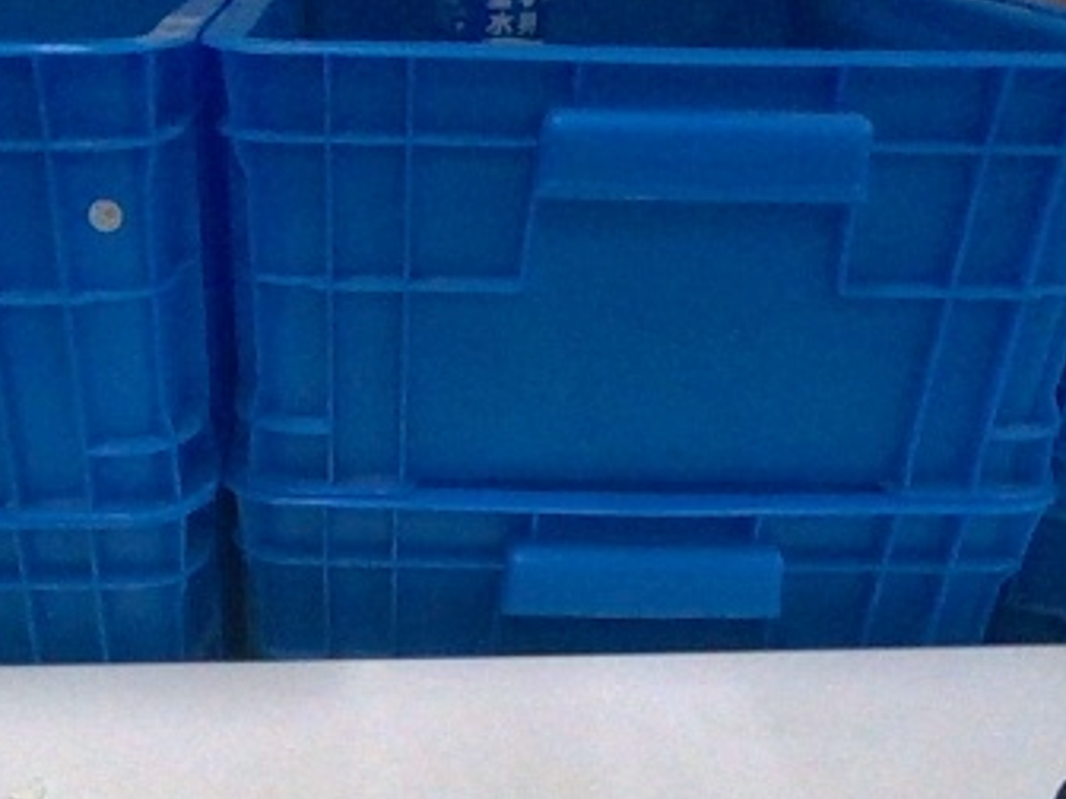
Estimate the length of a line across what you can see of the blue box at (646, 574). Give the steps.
Actual span ~ 30.1 cm
Endpoints: (248, 573), (1010, 576)
Span in the image = sqrt((1010 - 248)**2 + (576 - 573)**2) = 762 px
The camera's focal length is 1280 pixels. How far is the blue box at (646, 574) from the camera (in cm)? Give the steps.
Depth = focal length * actual span / span in the image = 1280 * 30.1 / 762 = 50.6 cm
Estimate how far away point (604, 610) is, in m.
0.487
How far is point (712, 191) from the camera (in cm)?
40.8
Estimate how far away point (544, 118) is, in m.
0.402
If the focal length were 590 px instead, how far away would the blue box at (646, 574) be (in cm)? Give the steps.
Depth = focal length * actual span / span in the image = 590 * 30.1 / 762 = 23.3 cm
